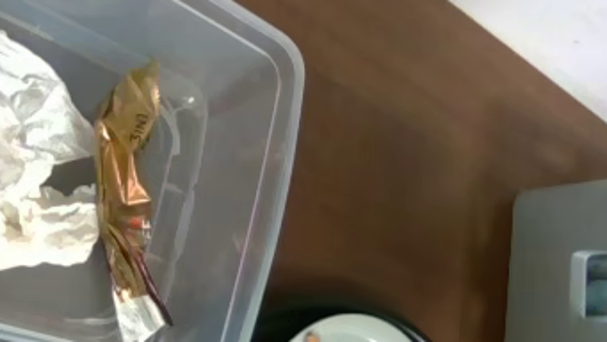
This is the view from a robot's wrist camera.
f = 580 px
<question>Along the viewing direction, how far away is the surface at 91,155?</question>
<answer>Its depth is about 33.0 centimeters.</answer>
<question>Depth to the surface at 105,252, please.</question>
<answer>Roughly 32.9 centimeters from the viewpoint.</answer>
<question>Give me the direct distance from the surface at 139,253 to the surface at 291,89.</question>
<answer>Around 12.2 centimeters.</answer>
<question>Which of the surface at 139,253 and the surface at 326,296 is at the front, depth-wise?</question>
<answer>The surface at 139,253.</answer>
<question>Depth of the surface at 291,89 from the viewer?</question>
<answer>Approximately 31.4 centimeters.</answer>
